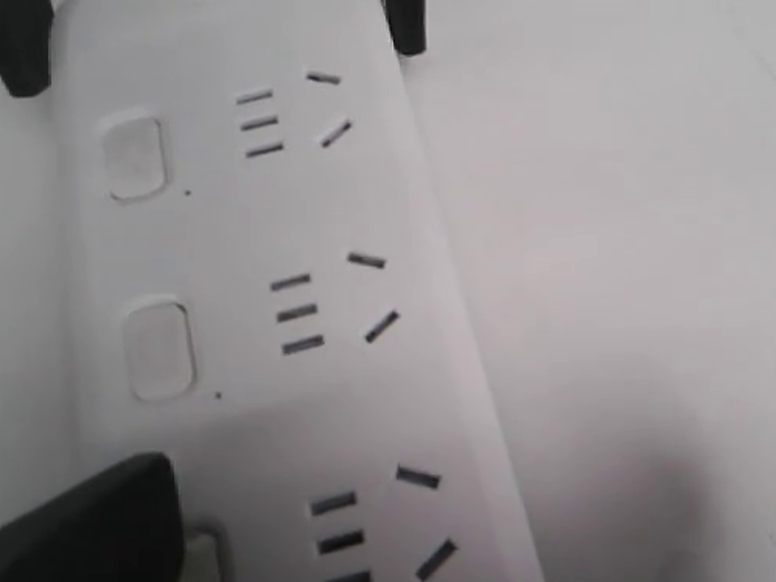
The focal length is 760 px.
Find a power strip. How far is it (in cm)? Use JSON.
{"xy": [188, 109], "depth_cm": 14.4}
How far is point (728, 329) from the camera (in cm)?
14.8
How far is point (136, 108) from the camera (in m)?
0.145
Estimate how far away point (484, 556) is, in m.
0.114
